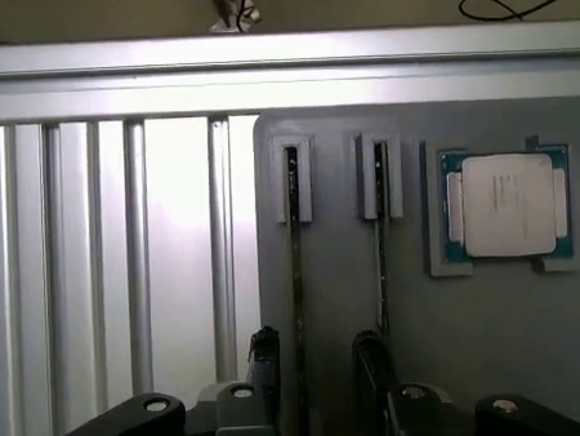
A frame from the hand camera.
**Question:** Tell me the distance from the viewpoint to the gray holder at (x=507, y=336).
[a] 41 cm
[b] 73 cm
[c] 12 cm
[d] 22 cm
**Answer:** [d]

**Question:** How far does point (x=49, y=288) lie from the point of view of this shot?
[a] 24 cm
[b] 16 cm
**Answer:** [a]

**Question:** Is it the case that point (x=30, y=354) is closer to the camera than point (x=288, y=212)?
[a] No
[b] Yes
**Answer:** [a]

**Question:** Give me the range from the camera to point (x=5, y=277).
[a] 38 cm
[b] 23 cm
**Answer:** [b]

**Question:** Quick one: depth of point (x=10, y=259)?
[a] 23 cm
[b] 42 cm
**Answer:** [a]

